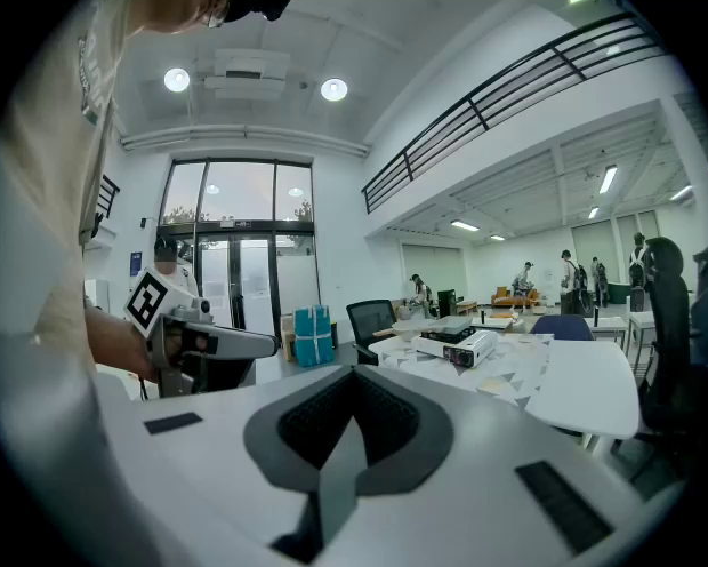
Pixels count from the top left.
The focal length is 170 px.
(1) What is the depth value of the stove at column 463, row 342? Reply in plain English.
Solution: The stove at column 463, row 342 is at a depth of 0.6 metres.
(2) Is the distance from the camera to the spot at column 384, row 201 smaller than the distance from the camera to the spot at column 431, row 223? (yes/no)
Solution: Yes.
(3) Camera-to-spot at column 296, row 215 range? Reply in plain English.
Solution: From the lens, the spot at column 296, row 215 is about 3.6 metres away.
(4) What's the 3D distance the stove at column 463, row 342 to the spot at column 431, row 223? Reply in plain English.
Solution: distance from the stove at column 463, row 342 to the spot at column 431, row 223 is roughly 4.2 metres
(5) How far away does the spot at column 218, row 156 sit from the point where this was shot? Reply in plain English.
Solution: In this image, the depth of the spot at column 218, row 156 is roughly 2.8 metres.
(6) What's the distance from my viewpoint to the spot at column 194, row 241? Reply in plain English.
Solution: In camera coordinates, the spot at column 194, row 241 has a depth of 2.6 metres.
